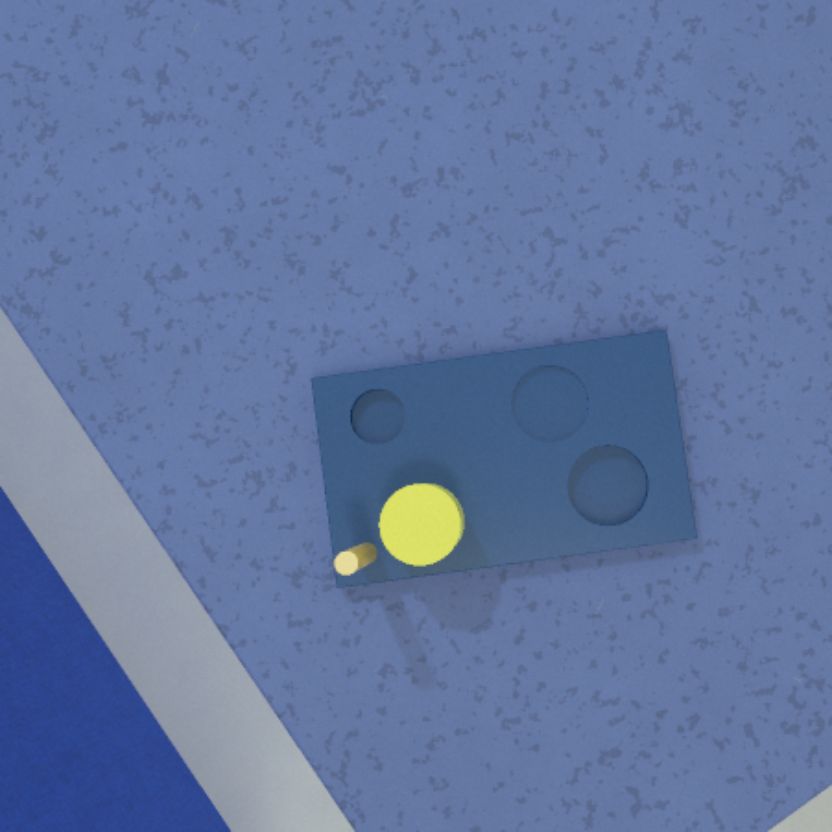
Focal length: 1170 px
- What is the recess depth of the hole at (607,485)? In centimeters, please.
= 0.8
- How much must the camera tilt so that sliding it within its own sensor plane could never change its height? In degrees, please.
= 6
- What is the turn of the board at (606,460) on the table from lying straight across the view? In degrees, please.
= 7
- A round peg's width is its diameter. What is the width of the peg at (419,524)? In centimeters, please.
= 3.4
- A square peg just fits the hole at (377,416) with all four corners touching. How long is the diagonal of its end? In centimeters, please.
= 2.5
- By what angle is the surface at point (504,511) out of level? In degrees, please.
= 0
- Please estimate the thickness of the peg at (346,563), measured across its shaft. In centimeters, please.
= 0.9
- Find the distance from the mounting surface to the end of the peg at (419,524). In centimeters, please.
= 3.1
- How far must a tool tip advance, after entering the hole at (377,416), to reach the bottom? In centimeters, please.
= 0.7
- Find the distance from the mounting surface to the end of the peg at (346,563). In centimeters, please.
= 5.9
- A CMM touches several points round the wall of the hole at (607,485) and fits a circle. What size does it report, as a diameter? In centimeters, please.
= 3.6
